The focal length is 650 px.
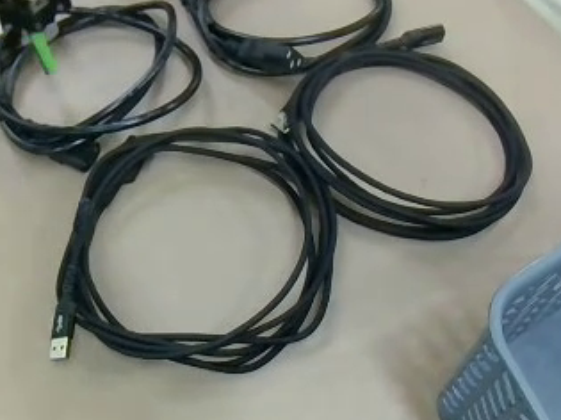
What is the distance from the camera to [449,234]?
15.73 inches

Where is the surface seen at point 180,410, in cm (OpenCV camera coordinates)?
(-5.5, 11.3, 34.8)

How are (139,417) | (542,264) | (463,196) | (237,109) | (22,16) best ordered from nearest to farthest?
1. (542,264)
2. (139,417)
3. (22,16)
4. (463,196)
5. (237,109)

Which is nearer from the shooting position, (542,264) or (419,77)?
(542,264)

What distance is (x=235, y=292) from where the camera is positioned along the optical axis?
1.263ft

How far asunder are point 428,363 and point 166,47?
11.30 inches

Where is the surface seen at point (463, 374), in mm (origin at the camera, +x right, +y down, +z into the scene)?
(89, 76, 293)

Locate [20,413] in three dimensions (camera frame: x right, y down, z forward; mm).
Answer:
(-151, 118, 341)

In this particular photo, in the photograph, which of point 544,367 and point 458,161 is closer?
point 544,367

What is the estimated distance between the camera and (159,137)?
0.414 m

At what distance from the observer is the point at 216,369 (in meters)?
0.351

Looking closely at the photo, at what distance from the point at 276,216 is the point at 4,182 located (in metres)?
0.190

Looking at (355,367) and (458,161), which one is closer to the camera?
(355,367)

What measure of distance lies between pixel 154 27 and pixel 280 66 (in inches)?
4.26

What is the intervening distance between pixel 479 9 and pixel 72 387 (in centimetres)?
43.3

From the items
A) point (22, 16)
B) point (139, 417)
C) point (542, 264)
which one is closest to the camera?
point (542, 264)

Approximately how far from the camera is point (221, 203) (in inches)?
16.32

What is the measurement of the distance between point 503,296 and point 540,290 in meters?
0.053

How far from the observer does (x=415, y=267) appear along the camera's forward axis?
0.397 metres

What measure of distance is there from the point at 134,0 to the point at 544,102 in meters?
0.336

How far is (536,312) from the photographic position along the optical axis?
13.05 inches

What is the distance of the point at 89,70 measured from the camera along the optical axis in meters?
0.470

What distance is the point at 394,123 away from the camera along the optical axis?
45.2cm
